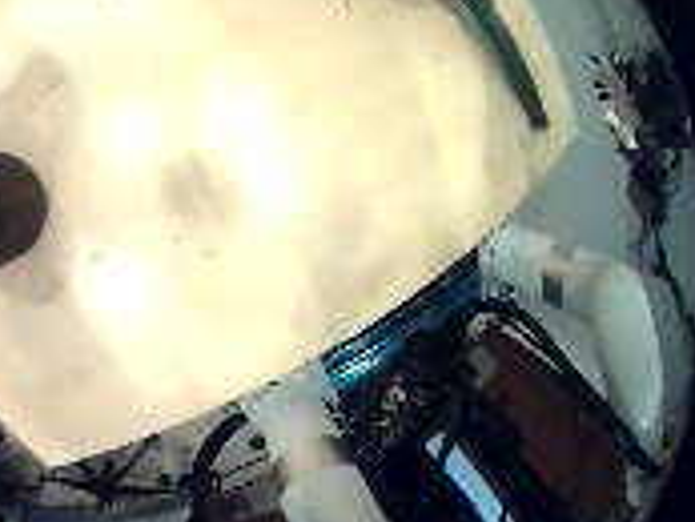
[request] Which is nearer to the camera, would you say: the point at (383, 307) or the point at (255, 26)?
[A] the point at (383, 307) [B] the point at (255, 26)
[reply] B
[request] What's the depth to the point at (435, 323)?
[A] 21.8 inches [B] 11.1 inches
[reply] A
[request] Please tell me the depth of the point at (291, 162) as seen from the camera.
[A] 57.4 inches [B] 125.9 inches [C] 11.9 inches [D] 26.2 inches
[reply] C
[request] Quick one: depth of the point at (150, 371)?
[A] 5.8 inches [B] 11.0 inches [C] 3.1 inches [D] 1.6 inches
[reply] B
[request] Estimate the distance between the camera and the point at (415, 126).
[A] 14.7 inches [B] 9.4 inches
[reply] A
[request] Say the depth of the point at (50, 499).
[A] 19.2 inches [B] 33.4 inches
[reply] B
